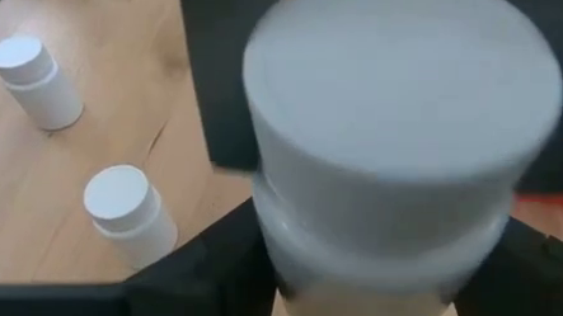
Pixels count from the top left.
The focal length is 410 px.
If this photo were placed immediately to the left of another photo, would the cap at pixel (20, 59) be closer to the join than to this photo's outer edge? no
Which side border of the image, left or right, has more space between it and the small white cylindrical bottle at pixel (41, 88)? right
